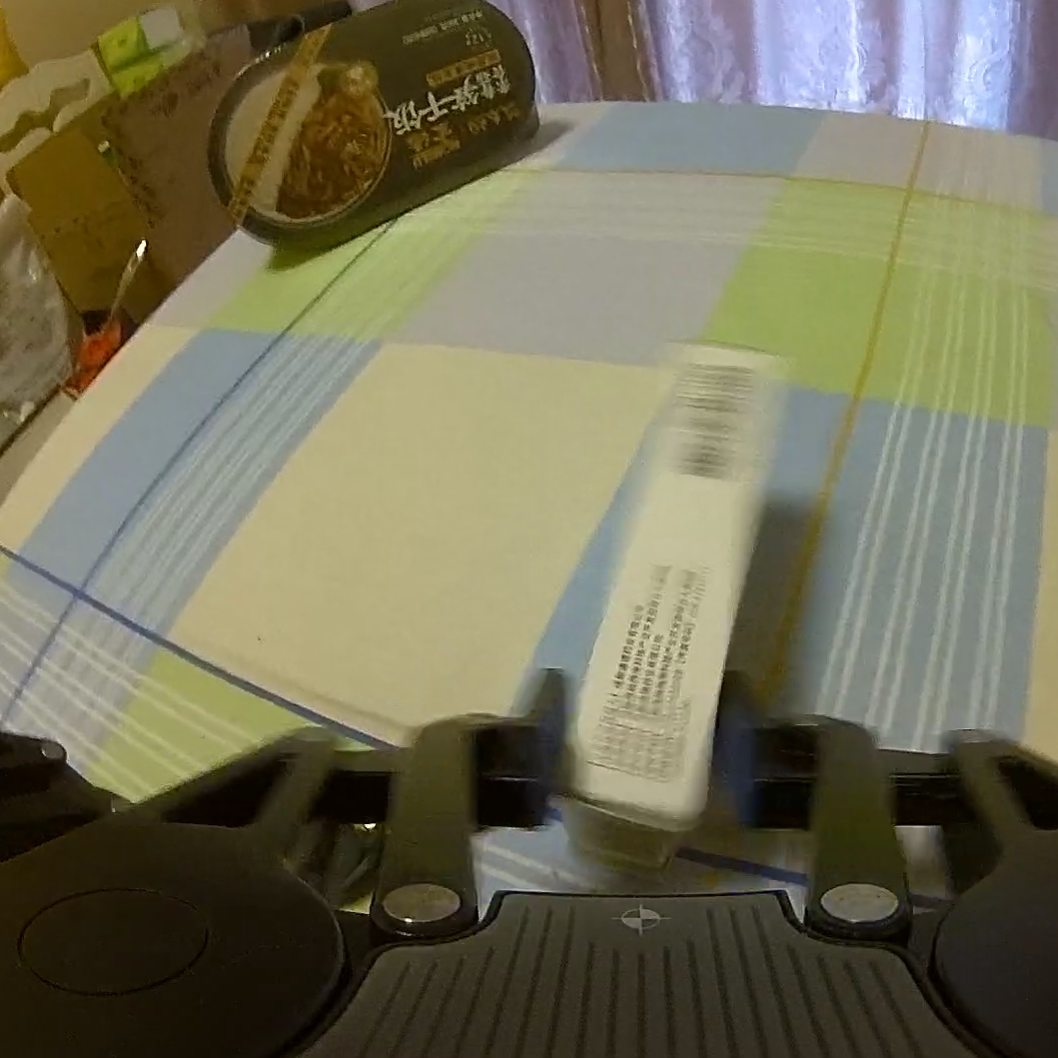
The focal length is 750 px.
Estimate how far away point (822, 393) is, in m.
0.273
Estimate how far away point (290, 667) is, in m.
0.231
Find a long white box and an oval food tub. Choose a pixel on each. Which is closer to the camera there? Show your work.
Long white box: pixel (692, 577), depth ~ 12.0 cm
Oval food tub: pixel (373, 118), depth ~ 37.8 cm
Depths: 12.0 < 37.8
Answer: long white box
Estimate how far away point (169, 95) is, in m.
0.799
